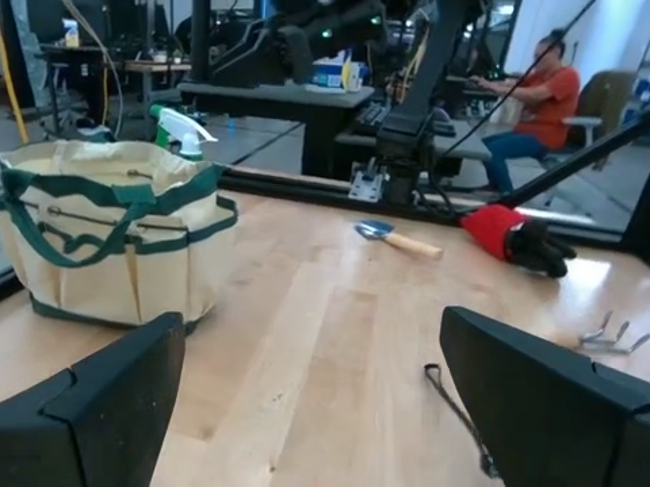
fingertips to the bag at <155, 272> along approach axis:
0.21 m.
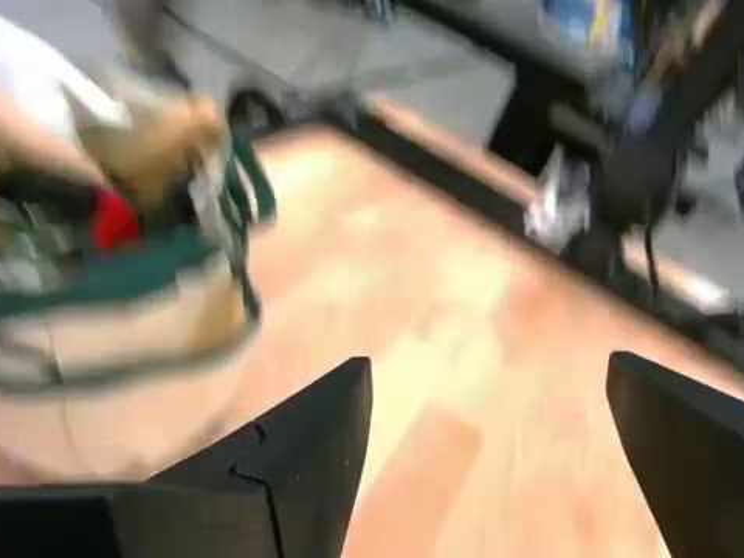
fingertips to the bag at <92, 369> along approach axis:
0.06 m.
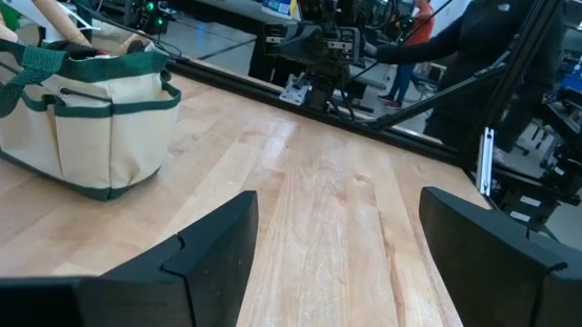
fingertips to the bag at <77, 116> along approach axis:
0.17 m.
